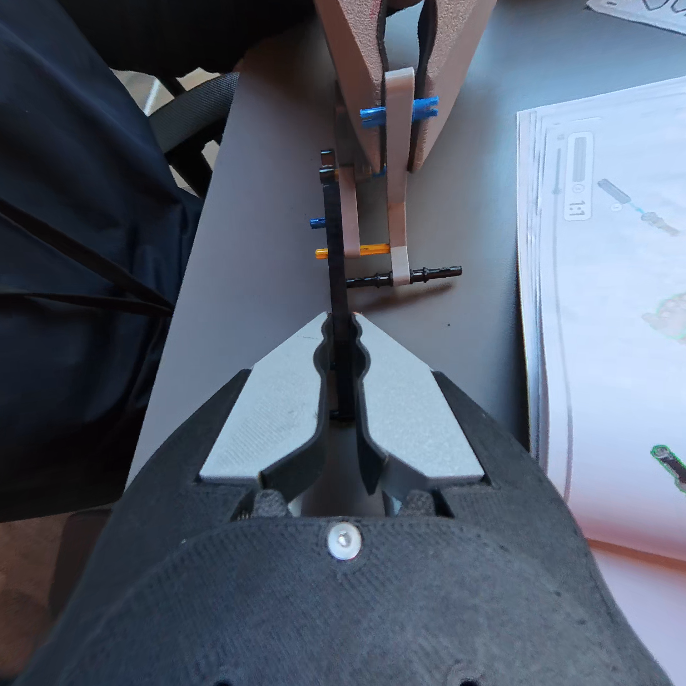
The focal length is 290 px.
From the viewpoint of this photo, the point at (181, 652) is 38 mm away.
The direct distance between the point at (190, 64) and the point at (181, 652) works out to 393 mm.
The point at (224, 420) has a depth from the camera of 77 mm.
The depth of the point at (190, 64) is 265 mm.
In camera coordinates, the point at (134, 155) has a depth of 245 mm.
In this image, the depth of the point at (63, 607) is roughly 265 mm.
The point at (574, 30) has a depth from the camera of 150 mm.
